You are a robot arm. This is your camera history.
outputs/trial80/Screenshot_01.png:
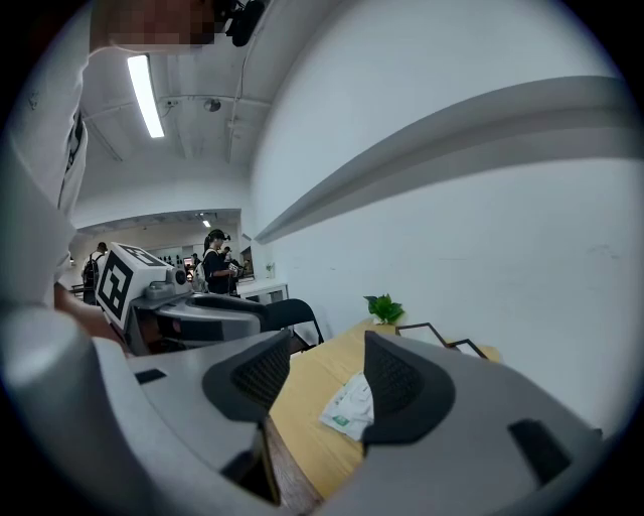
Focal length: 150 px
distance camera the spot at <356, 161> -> About 60 cm.
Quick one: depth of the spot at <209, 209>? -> About 253 cm.
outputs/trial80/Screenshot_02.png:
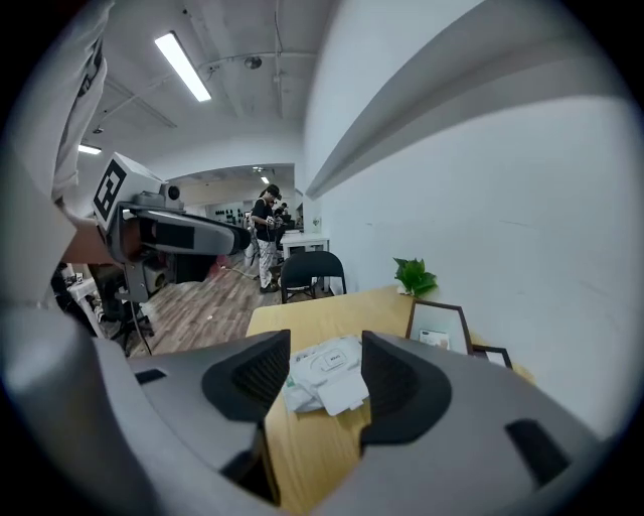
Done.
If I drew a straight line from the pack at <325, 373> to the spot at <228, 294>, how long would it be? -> About 244 cm.
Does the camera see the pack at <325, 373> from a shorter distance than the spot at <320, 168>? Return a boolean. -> True
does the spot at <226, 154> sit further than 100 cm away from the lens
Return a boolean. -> True
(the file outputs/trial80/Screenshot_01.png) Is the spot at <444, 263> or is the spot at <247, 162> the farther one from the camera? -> The spot at <247, 162>.
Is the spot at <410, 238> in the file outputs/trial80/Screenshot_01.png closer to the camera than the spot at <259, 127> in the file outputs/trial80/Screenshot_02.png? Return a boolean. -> True
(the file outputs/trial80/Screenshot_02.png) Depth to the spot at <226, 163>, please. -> About 258 cm.
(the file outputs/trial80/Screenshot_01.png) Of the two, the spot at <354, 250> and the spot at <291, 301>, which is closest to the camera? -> The spot at <354, 250>.
